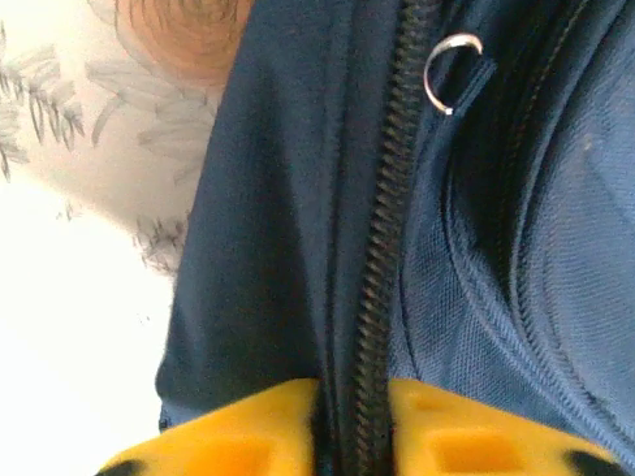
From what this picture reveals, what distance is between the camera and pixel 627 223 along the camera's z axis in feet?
0.433

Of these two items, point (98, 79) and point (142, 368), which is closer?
point (98, 79)

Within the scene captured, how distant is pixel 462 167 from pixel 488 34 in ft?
0.103

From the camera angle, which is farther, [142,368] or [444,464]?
[142,368]

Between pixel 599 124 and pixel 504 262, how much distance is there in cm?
4.0

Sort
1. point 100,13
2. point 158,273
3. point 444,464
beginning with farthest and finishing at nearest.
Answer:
point 158,273 > point 100,13 > point 444,464

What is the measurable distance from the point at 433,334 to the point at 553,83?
2.67 inches

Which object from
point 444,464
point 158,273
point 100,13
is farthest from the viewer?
point 158,273

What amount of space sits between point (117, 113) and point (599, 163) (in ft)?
0.375

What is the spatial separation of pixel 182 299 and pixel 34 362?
0.040 m

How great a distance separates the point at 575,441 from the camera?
0.215 feet

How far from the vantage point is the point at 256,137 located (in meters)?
0.095

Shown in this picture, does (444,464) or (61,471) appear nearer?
(444,464)

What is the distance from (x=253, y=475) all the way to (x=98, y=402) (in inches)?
3.09

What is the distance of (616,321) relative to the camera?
0.461 feet

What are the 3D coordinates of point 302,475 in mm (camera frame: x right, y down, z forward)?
(-2, 29, 64)

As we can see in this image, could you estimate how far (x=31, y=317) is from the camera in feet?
0.383

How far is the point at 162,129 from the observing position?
11.5 centimetres

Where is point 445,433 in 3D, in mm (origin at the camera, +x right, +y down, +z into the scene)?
(18, 27, 70)

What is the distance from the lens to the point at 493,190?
0.392 feet

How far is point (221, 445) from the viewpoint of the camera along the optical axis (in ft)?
0.236

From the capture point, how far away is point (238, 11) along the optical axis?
0.113m

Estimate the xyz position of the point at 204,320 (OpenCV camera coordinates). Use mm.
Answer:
(-24, 17, 110)
